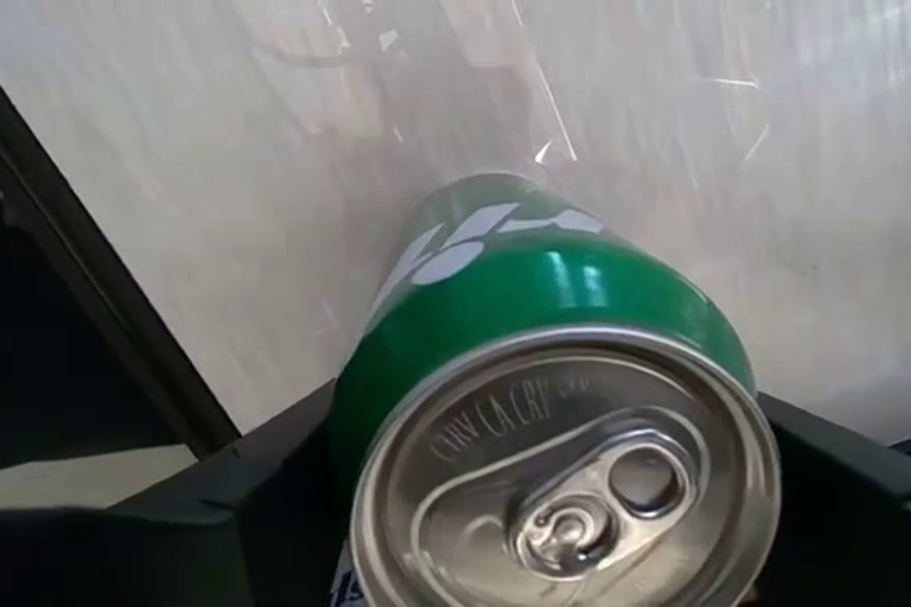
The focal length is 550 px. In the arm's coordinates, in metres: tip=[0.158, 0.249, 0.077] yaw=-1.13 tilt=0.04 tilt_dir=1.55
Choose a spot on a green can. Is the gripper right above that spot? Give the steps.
Green can: pixel (549, 338)
Where the gripper would land: (533, 398)
Error right in the picture ≈ -0.002 m
Error up in the picture ≈ 0.029 m
Picture right, in the arm's axes = (cos(yaw), sin(yaw)) = (cos(-1.13), sin(-1.13)) = (0.427, -0.904)
Picture up, in the arm's axes = (-sin(yaw), cos(yaw)) = (0.904, 0.427)
Move = error right * picture right + error up * picture up = -0.002 * (0.427, -0.904) + 0.029 * (0.904, 0.427) = (0.025, 0.014) m
Goal = tip + move = (0.158, 0.249) + (0.025, 0.014) = (0.183, 0.263) m
Distance to move = sqrt(0.025^2 + 0.014^2) = 0.029 m
Lined up (within 0.02 m)? 0.029 >= 0.02, so no
